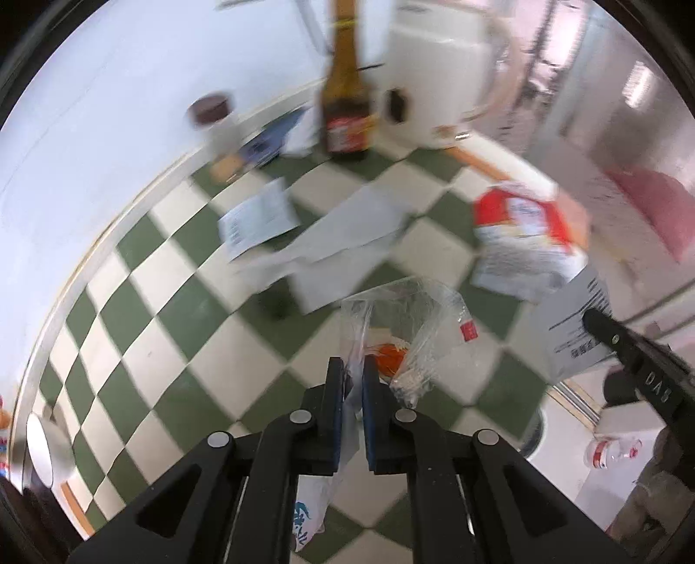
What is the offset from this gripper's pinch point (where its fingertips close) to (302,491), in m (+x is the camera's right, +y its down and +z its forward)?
(-0.023, 0.063, -0.028)

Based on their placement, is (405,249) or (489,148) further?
(489,148)

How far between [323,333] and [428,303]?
0.140 meters

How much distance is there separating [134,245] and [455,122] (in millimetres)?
498

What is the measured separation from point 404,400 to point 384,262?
0.179 metres

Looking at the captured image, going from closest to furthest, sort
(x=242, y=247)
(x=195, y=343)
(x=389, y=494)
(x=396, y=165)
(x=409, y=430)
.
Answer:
(x=409, y=430), (x=389, y=494), (x=195, y=343), (x=242, y=247), (x=396, y=165)

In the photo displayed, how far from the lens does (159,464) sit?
0.596ft

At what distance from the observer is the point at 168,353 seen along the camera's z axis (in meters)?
0.229

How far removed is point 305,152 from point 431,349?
1.107 ft

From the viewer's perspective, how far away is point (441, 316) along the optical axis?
120mm

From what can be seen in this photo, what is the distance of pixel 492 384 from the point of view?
22.3 cm

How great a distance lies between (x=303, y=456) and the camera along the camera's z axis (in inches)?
2.50

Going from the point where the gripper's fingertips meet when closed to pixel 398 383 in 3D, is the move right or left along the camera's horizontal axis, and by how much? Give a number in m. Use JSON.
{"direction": "right", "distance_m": 0.023}

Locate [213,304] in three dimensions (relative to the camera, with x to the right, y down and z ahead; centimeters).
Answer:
(-14.1, 1.2, 25.2)

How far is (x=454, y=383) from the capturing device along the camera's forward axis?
22.5 centimetres

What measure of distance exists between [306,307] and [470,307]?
16.6 cm

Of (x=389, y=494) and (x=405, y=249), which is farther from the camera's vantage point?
(x=405, y=249)

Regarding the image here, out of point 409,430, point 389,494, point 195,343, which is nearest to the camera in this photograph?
point 409,430

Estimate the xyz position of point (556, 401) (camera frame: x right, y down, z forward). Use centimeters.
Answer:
(98.8, 51.6, 90.2)

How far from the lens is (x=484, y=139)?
1.249ft

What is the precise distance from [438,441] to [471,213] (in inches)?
12.15

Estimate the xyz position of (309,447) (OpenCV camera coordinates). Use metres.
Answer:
(-0.011, 0.044, 0.067)

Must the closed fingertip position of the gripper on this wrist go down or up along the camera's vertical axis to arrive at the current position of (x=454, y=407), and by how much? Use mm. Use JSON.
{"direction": "down", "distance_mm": 71}

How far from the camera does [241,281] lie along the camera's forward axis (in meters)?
0.263

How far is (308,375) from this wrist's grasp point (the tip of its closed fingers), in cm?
11.1

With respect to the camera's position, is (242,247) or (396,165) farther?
(396,165)

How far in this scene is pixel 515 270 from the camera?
0.878 ft
